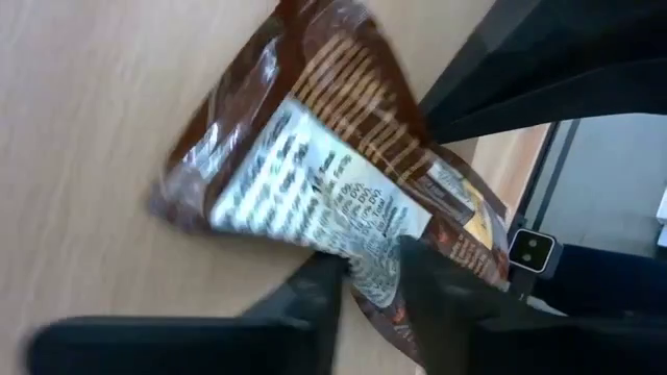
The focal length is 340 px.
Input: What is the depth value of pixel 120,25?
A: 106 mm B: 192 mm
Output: B
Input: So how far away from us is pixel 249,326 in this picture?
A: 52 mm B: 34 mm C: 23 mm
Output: B
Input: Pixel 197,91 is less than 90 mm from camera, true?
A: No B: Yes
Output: A
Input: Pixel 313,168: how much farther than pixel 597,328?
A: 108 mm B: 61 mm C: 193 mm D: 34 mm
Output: B
